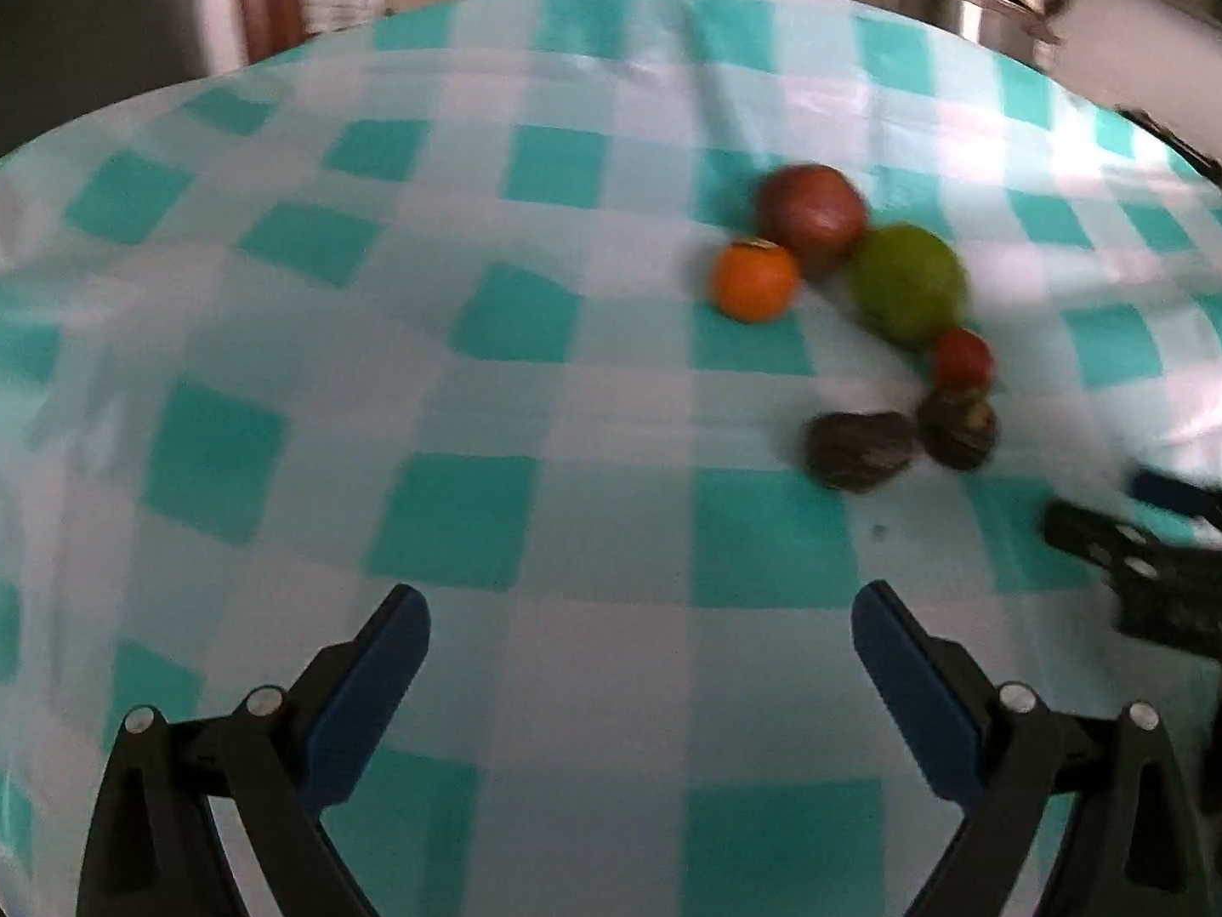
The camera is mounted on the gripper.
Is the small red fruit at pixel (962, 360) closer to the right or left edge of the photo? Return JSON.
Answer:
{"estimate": "right"}
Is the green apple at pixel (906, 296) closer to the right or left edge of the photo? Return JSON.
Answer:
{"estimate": "right"}
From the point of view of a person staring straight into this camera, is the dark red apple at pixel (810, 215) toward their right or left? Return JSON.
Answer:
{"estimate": "left"}
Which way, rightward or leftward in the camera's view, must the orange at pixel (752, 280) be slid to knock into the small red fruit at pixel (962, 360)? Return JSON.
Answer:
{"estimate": "rightward"}
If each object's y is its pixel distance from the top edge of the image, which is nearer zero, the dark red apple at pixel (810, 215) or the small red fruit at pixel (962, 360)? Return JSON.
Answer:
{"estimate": "the dark red apple"}
